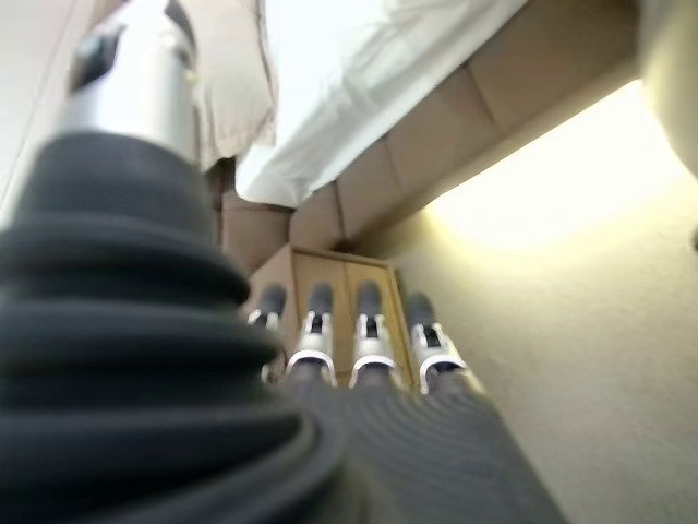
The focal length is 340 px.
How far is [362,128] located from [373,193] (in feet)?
0.459

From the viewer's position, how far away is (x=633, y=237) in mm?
529

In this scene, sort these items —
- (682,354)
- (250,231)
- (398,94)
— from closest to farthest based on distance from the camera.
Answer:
(682,354)
(398,94)
(250,231)

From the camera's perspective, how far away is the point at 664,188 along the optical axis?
20.04 inches

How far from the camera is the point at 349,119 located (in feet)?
2.320

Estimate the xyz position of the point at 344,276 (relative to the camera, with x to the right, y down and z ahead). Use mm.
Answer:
(43, 76, 747)

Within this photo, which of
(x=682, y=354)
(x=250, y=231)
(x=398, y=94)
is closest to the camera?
(x=682, y=354)

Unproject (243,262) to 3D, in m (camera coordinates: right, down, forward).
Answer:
(-0.217, 0.054, 0.913)

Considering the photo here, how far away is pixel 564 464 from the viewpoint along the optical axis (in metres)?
0.553

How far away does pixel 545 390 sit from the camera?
23.20 inches

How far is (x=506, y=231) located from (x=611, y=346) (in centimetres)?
24.2

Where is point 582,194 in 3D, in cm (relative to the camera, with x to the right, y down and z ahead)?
(43.6, -8.0, 58.7)

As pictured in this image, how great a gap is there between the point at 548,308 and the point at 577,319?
0.144 feet

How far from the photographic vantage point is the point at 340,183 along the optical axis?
2.655ft

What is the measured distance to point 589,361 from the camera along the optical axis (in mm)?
549

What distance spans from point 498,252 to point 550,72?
0.323 m

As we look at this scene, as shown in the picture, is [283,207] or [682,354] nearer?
[682,354]

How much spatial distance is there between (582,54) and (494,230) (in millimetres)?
322

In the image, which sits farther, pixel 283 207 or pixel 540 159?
pixel 283 207

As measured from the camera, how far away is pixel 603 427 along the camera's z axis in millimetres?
523

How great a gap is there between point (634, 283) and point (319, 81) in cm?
61.5

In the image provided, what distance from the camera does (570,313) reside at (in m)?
0.578
